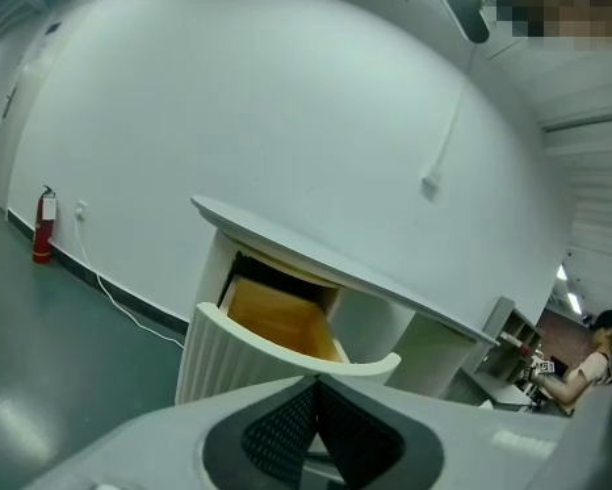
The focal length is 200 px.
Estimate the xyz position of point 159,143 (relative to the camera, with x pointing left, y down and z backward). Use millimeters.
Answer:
(711, -514, -833)

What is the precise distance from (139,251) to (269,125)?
2.897ft

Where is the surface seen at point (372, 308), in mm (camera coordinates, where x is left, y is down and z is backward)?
(-339, 318, -940)

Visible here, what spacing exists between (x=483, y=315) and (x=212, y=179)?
1.822m

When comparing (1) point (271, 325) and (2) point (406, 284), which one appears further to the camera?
(2) point (406, 284)

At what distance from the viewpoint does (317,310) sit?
0.452 m

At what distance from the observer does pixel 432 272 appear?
3.128ft

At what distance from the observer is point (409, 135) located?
87.5 cm

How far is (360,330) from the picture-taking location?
946 millimetres

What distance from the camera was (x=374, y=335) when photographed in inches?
37.53

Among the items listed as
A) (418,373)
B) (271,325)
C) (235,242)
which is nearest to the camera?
(235,242)

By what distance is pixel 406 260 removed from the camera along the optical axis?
3.085 feet

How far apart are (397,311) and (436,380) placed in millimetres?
436

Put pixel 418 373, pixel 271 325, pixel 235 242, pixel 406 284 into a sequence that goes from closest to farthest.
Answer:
pixel 235 242 → pixel 271 325 → pixel 418 373 → pixel 406 284

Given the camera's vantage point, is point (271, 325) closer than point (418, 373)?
Yes

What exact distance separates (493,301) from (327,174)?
54.16 inches

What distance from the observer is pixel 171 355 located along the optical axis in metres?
0.777

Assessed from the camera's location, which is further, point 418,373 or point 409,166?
point 409,166

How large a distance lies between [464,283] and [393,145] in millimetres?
887

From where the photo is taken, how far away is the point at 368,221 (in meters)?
0.912

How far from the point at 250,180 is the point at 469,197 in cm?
115.6

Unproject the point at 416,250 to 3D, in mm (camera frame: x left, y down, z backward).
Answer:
(-570, 14, -937)

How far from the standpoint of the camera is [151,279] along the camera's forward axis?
2.945 feet
